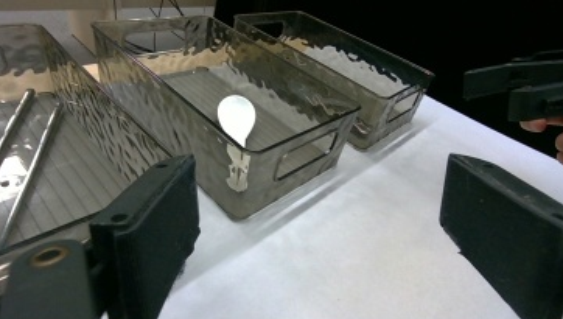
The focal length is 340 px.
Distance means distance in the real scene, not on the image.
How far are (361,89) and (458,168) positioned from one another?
0.980 ft

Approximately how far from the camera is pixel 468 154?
18.18 inches

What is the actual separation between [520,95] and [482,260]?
0.196m

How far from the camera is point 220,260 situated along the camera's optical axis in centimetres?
25.4

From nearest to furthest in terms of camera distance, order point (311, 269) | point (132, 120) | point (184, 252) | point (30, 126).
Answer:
point (184, 252) < point (132, 120) < point (311, 269) < point (30, 126)

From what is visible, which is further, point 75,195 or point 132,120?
point 75,195

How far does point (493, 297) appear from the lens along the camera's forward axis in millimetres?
278

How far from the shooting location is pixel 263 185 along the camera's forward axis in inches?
10.88

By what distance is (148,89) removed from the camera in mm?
311

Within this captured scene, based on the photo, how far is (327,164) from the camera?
13.89 inches

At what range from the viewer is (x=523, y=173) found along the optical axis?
453 mm

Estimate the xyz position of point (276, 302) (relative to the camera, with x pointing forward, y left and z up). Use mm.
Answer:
(238, 4, -100)

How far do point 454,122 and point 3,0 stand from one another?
1633 millimetres

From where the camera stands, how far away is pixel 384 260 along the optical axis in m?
0.285

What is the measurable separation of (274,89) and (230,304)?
258 millimetres

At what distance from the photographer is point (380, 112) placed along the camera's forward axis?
37.6cm

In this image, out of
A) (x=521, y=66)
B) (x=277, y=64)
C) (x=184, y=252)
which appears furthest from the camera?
(x=277, y=64)

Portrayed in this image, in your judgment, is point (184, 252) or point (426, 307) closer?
point (184, 252)

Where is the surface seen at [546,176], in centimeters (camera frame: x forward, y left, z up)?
(45.9, -37.4, -2.4)

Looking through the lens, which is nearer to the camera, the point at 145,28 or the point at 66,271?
the point at 66,271

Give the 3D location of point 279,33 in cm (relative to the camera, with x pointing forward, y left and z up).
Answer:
(57.3, 0.4, 21.7)

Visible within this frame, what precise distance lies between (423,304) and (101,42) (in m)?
0.389

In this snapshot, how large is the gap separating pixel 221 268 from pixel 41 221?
13.3 centimetres
